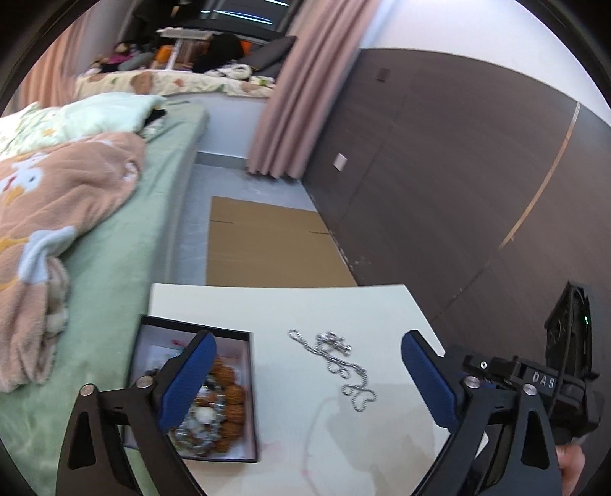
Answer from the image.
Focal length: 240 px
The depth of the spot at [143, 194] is 0.364 m.
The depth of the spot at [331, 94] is 1.221 m.
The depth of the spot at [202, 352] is 0.088 m.
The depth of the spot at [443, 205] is 0.707 m.
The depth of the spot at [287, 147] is 1.410 m.
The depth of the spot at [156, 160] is 0.461 m.
